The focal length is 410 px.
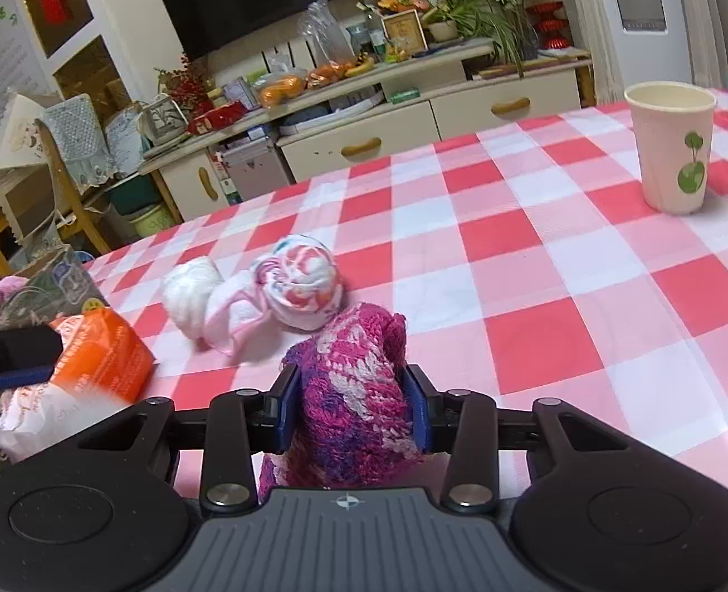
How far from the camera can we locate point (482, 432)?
78 millimetres

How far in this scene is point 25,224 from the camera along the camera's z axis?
131.3cm

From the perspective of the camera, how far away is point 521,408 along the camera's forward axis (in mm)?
173

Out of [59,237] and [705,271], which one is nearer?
[705,271]

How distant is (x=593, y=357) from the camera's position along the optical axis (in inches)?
6.95

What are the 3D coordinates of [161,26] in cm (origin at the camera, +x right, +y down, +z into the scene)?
(-85.9, -113.0, 131.2)

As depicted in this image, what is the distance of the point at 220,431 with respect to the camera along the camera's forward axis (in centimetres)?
7.9

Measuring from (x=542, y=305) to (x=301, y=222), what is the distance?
268 mm

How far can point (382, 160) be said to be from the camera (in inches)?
18.65

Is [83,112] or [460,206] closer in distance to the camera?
[460,206]

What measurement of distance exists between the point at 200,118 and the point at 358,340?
58.89 inches

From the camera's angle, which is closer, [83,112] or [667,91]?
[667,91]

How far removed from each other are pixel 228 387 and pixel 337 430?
164 millimetres

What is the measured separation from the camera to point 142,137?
1.537 metres

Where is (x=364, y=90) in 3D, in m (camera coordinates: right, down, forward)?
(0.003, -0.704, 1.297)

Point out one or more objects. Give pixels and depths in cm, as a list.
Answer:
- cup (673, 146): 18.5 cm
- magenta sock (358, 401): 10.8 cm

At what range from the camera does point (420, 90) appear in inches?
48.90

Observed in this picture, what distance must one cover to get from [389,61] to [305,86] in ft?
0.977
